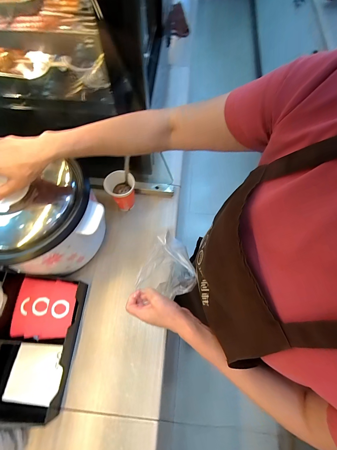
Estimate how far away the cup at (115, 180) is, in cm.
64.1
